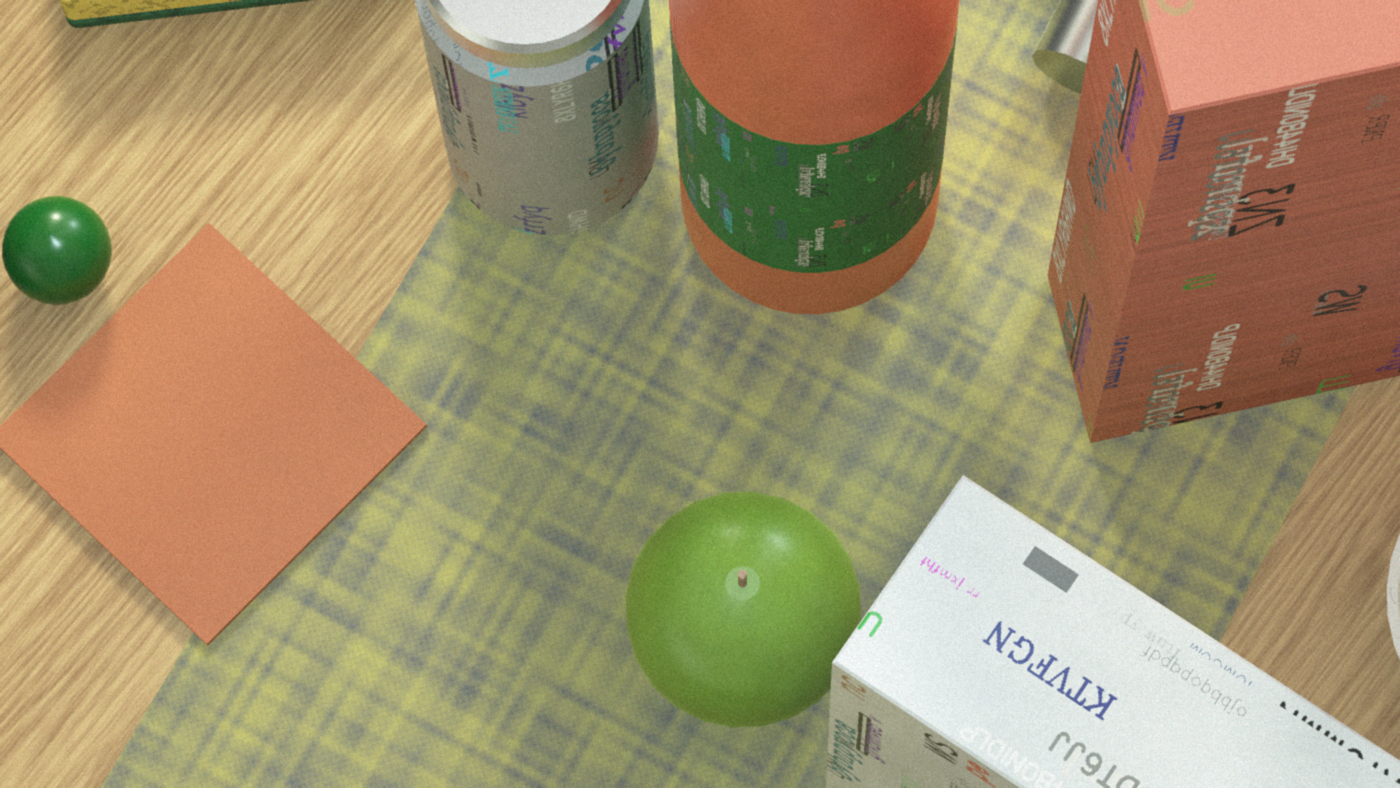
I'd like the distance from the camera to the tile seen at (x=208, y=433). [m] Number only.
1.35
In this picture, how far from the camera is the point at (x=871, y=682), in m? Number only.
1.12
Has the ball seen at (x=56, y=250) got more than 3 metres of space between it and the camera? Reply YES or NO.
NO
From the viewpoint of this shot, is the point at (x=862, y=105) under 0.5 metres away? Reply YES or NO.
NO
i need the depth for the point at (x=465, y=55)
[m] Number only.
1.24
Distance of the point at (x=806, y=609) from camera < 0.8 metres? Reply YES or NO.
NO
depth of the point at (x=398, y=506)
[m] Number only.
1.34
